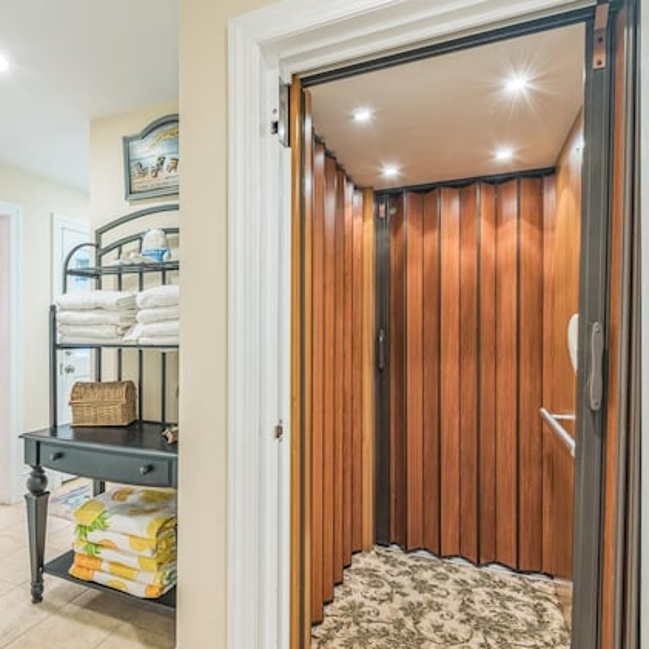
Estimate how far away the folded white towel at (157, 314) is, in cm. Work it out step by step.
Endpoints: (135, 317), (179, 313)
Physical span: about 19.3 cm
Apparent span = sqrt((179 - 135)^2 + (317 - 313)^2) = 44 px
Focal length: about 450 px
Distance = focal length * physical span / apparent span = 450 * 19.3 / 44 = 197.4 cm
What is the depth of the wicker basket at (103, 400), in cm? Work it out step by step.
Endpoints: (69, 403), (137, 403)
Physical span: about 33.2 cm
Apparent span = 137 - 69 = 68 px
Distance = focal length * physical span / apparent span = 450 * 33.2 / 68 = 219.7 cm
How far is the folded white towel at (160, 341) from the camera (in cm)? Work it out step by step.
Endpoints: (137, 341), (178, 341)
Physical span: about 17.9 cm
Apparent span = 178 - 137 = 41 px
Distance = focal length * physical span / apparent span = 450 * 17.9 / 41 = 196.5 cm
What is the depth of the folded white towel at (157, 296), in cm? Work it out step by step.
Endpoints: (135, 298), (179, 295)
Physical span: about 19.2 cm
Apparent span = sqrt((179 - 135)^2 + (298 - 295)^2) = 44 px
Distance = focal length * physical span / apparent span = 450 * 19.2 / 44 = 196.4 cm
